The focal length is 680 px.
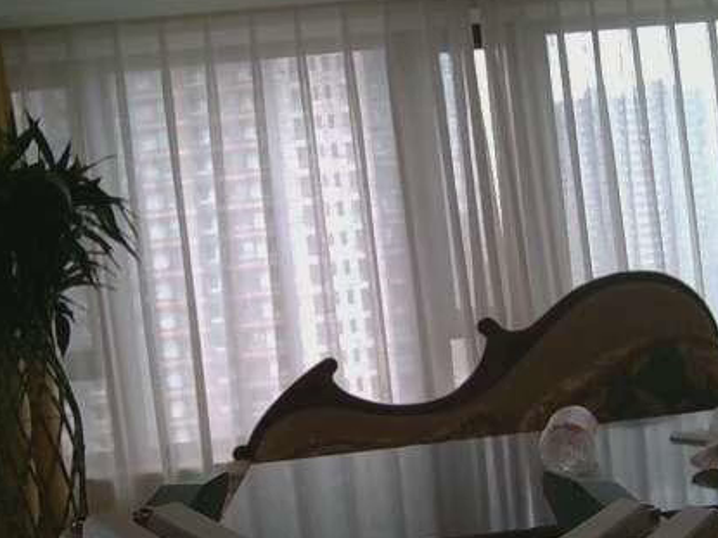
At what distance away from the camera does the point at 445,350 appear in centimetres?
288.5

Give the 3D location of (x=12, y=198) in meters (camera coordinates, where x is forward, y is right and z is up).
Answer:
(1.984, -1.006, 0.204)

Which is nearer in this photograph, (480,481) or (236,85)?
(480,481)

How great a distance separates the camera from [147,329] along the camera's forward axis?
2808 millimetres

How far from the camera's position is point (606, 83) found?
10.074 feet

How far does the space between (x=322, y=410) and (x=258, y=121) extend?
1.318 metres

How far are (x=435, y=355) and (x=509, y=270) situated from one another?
1.600ft

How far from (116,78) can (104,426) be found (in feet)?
4.769

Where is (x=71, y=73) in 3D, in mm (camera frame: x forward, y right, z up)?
(2892, -1198, 810)

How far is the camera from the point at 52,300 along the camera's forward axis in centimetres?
210.6

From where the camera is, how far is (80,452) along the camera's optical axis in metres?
2.123

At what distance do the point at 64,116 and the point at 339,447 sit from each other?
1867 millimetres

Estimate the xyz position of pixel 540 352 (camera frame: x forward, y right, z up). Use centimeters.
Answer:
(229.6, 61.2, -28.2)

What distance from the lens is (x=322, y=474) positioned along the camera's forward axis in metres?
0.887

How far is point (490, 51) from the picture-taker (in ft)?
9.982

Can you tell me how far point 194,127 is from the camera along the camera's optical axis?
2894mm

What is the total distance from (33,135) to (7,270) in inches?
16.14

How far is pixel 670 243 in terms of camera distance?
9.899 feet

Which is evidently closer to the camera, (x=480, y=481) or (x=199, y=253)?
(x=480, y=481)

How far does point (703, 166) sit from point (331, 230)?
1667mm

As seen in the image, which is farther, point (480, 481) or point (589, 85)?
point (589, 85)
